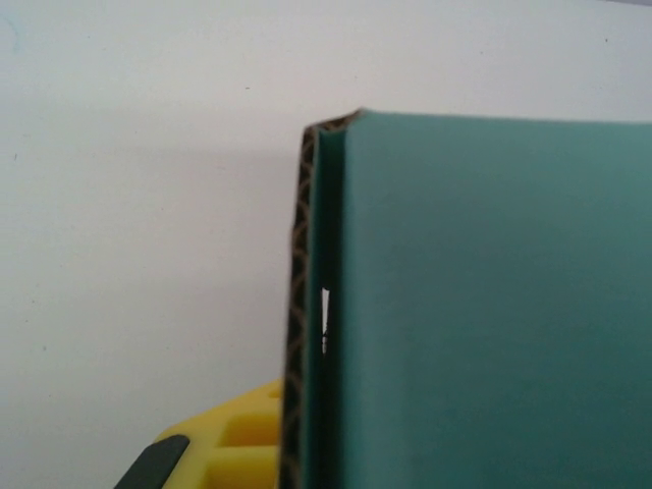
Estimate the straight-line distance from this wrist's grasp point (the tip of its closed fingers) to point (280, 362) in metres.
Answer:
0.088

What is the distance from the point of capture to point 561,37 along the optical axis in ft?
1.136

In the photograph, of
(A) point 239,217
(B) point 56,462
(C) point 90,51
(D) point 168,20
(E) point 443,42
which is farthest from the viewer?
(E) point 443,42

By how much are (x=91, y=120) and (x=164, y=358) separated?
0.148 meters

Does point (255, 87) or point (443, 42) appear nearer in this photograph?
point (255, 87)

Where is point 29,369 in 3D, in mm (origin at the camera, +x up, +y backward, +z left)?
(-51, -161, 120)

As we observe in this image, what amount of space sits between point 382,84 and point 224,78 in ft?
0.355

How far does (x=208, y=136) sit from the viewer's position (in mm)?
235

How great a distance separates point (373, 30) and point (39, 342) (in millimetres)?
300

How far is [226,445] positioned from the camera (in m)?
0.065

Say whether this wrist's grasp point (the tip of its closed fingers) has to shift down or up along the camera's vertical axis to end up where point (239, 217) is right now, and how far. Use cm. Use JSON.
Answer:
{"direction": "up", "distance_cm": 4.9}

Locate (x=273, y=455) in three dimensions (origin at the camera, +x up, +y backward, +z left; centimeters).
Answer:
(-3.2, -6.0, 0.7)

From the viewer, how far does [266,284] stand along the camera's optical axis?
0.194m

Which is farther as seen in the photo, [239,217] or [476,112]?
[476,112]

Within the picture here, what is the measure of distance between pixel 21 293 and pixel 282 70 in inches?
7.92

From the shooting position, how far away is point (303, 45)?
0.949ft

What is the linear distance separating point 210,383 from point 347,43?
255 mm

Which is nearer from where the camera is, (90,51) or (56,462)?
(56,462)

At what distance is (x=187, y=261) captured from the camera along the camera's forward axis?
19.4 cm

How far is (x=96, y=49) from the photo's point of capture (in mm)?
257

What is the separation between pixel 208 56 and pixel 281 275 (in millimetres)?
170

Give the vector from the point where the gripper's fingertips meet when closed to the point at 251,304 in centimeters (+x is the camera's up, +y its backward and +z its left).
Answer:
(0.7, -9.5, 3.5)

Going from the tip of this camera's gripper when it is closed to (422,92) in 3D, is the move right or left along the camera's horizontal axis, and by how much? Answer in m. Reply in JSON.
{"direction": "right", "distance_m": 0.069}

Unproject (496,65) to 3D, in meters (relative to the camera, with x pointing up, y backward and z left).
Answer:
(0.140, -0.311, -0.137)

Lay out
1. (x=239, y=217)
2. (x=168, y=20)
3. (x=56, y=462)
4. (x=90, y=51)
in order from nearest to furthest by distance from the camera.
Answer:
1. (x=56, y=462)
2. (x=239, y=217)
3. (x=90, y=51)
4. (x=168, y=20)

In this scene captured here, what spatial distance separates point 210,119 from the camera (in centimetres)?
24.1

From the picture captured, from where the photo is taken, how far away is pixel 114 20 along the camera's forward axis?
10.78 inches
